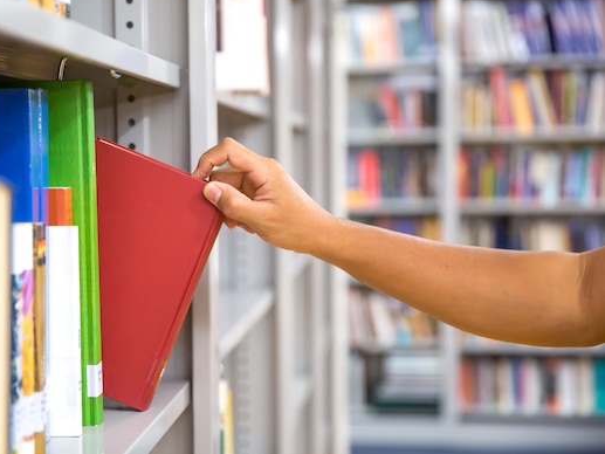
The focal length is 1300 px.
Figure out the length of the red book near (145, 265). Measure in centimetres. Digits only. 26
Guess how far the white book near (62, 331) is from the lens. Measure in centimetres. Digits only. 125
Need to know how long the green book near (83, 198) is before moving on. Measure in centimetres. Digits only. 33
Of the blue book near (19, 148) and the red book near (145, 265), which lies nearer to the camera? blue book
